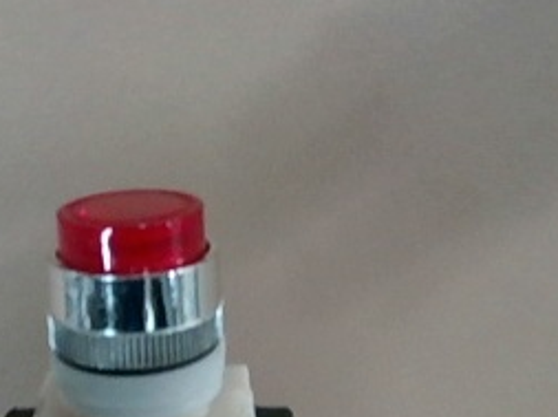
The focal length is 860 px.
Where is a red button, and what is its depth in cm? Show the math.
Location: (120, 232)
Endpoints: (58, 231), (204, 231)
Apparent size = 204 - 58 = 146 px
Real size: about 2.3 cm
Depth = focal length * real size / apparent size = 860 * 2.3 / 146 = 13.5 cm
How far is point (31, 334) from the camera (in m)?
0.25
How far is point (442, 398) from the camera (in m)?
0.26
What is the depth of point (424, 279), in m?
0.25
